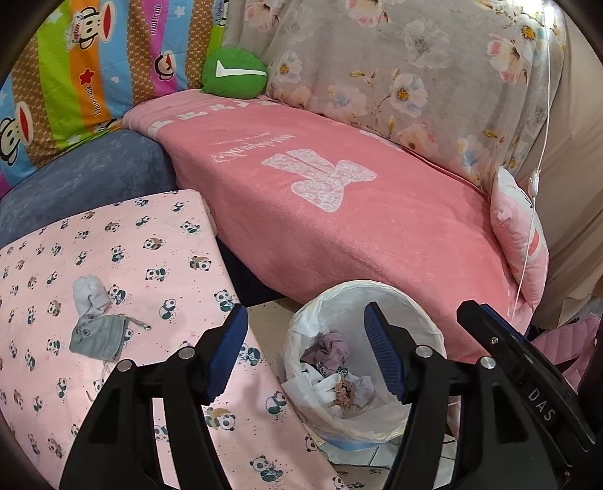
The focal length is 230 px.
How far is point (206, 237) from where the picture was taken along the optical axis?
0.373 metres

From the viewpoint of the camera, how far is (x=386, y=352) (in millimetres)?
87

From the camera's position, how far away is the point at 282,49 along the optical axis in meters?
0.802

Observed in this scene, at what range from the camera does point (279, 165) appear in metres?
0.503

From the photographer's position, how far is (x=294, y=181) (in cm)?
46.6

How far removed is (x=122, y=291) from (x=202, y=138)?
466 millimetres

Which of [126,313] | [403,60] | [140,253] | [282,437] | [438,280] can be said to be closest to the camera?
[282,437]

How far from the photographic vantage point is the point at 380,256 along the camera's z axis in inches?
14.96

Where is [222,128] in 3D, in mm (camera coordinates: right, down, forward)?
(-258, -363, 614)

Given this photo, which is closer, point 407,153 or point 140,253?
point 140,253

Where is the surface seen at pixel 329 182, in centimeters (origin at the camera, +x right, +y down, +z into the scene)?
(5.1, -14.2, 50.2)

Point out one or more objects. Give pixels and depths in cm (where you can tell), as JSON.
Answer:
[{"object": "green check-mark cushion", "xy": [234, 73], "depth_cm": 87.0}, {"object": "panda-print cushion", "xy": [123, 249], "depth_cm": 30.4}, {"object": "pale wad", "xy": [90, 294]}, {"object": "pink blanket", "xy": [339, 211], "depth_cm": 43.5}, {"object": "pink pillow", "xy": [523, 241]}, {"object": "thin white cord", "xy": [542, 150]}]

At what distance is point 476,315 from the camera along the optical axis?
0.119m

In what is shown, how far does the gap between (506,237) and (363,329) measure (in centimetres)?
47.3

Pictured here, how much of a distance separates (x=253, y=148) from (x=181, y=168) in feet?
0.745

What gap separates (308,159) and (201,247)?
14.00 inches

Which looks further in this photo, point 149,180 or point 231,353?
point 149,180

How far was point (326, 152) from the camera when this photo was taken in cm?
62.2
